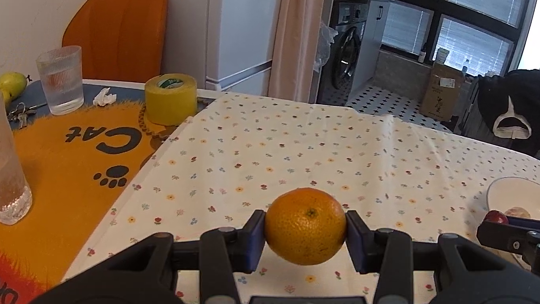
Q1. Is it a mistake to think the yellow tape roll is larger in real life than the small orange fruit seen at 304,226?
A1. no

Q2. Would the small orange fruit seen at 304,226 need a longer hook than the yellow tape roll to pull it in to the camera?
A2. no

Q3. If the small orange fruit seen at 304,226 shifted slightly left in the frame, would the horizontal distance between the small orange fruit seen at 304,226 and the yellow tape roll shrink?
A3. yes

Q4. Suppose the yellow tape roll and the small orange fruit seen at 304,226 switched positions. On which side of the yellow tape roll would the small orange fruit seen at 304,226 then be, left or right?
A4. left

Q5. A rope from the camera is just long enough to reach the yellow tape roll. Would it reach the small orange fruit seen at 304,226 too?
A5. yes

